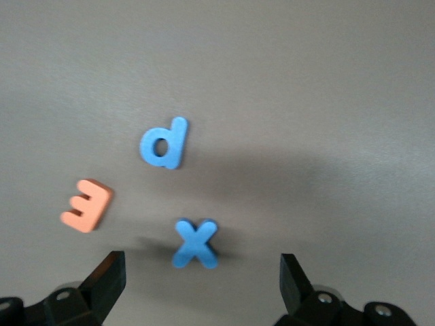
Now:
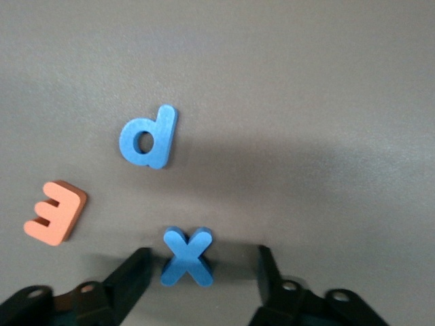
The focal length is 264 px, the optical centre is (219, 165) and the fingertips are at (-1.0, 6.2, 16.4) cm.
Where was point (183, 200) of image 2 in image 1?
[192, 195]
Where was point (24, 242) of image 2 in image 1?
[61, 229]
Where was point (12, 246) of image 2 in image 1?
[50, 233]
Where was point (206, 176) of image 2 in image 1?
[211, 176]
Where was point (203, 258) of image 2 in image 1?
[208, 244]
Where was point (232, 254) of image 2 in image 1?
[233, 241]
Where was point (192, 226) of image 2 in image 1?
[199, 217]
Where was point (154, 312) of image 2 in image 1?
[166, 292]
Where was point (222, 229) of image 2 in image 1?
[226, 220]
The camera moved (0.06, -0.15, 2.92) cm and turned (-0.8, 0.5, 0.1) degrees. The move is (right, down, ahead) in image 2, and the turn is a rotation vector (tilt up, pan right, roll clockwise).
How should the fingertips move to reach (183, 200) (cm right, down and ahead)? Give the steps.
In image 1: (192, 195)
Lens distortion: small
Without the rotation = (192, 195) rotated by (0.8, -0.5, -0.1) degrees = (190, 191)
Shift in y = 191 - 200 = -9 px, too small to triangulate
Depth by eye ~ 14.6 cm
Right of the camera = (x - centre x) * depth / focal length = (183 - 219) * 14.6 / 264 = -2.0 cm
Down from the camera = (y - centre y) * depth / focal length = (200 - 165) * 14.6 / 264 = 1.9 cm
Offset = (right, down, depth) - fingertips = (-2.0, 1.9, 14.6) - (-1.0, 6.2, 16.4) = (-1.0, -4.3, -1.8) cm
Between the fingers? no
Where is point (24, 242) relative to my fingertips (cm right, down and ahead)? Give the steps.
In image 1: (61, 229)
Lens distortion: small
Without the rotation = (61, 229) rotated by (0.8, -0.5, -0.1) degrees = (58, 226)
Shift in x = 58 - 24 = 34 px
Pixels from centre = 58 - 219 = -161 px
Depth = (focal length * move right - pixels from centre * move ahead) / shift = (264 * 0.06 - (-161) * 2.92) / 34 = (15.84 - (-470.12)) / 34 = 485.96 / 34 = 14.3 cm
Right of the camera = (x - centre x) * depth / focal length = (24 - 219) * 14.3 / 264 = -10.6 cm
Down from the camera = (y - centre y) * depth / focal length = (242 - 165) * 14.3 / 264 = 4.2 cm
Offset = (right, down, depth) - fingertips = (-10.6, 4.2, 14.3) - (-1.0, 6.2, 16.4) = (-9.6, -2.0, -2.1) cm
Between the fingers? no
